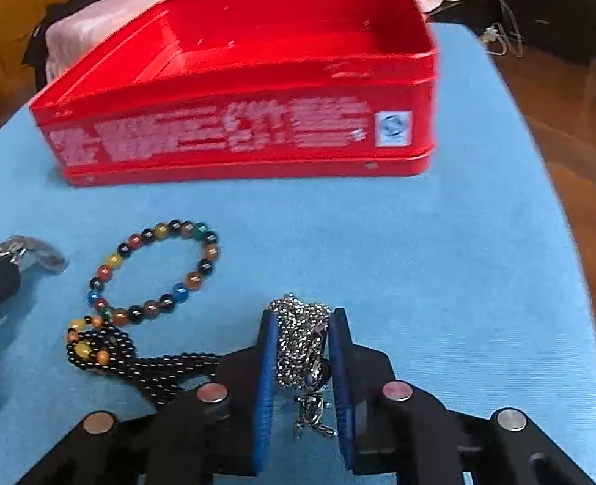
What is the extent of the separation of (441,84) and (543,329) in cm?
20.4

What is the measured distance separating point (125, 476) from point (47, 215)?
0.22 meters

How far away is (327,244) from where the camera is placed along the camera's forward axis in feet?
0.56

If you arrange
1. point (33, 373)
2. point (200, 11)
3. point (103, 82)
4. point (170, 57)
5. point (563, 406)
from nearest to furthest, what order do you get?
1. point (563, 406)
2. point (33, 373)
3. point (103, 82)
4. point (200, 11)
5. point (170, 57)

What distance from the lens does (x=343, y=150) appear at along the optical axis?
0.18m

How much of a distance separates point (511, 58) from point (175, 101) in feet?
5.71

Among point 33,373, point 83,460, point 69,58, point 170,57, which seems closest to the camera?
point 83,460

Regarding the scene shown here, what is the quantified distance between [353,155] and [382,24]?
0.693 feet

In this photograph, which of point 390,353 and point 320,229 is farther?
point 320,229

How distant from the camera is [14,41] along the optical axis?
1993mm

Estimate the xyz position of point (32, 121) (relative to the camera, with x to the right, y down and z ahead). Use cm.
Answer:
(-31.3, -13.7, 34.3)

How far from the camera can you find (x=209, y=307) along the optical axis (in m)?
0.16

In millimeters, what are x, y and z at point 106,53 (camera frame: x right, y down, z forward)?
(-162, -156, 256)

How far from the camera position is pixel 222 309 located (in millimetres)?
155

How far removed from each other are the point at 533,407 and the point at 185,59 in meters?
0.41

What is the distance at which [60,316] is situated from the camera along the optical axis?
16.3 centimetres

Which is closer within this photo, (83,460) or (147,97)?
(83,460)

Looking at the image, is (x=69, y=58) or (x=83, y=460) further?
(x=69, y=58)

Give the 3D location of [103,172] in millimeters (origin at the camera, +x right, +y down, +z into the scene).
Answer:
(-126, -44, 216)

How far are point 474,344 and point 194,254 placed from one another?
13.1 centimetres

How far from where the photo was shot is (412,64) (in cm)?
14.1

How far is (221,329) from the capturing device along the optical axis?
0.15 m

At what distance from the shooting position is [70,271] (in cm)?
18.2
